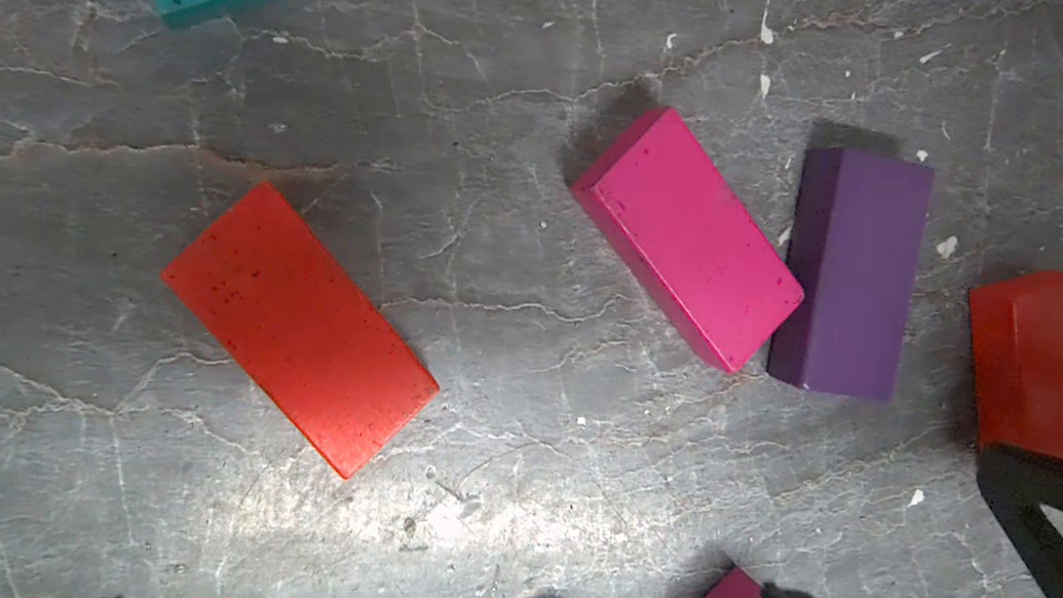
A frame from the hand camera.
Q: Estimate the pink rectangle at column 663, row 207's real width, not how big it looks in the image.
[1] 0.064 m
[2] 0.031 m
[3] 0.272 m
[4] 0.132 m
A: [2]
Q: Estimate the red rectangle at column 259, row 278's real width, not how big it looks in the image.
[1] 0.011 m
[2] 0.018 m
[3] 0.007 m
[4] 0.029 m
A: [4]
Q: The red rectangle at column 259, row 278 — depth?
[1] 0.070 m
[2] 0.150 m
A: [2]
Q: How long is the pink rectangle at column 663, row 207?
[1] 0.015 m
[2] 0.126 m
[3] 0.030 m
[4] 0.062 m
A: [4]
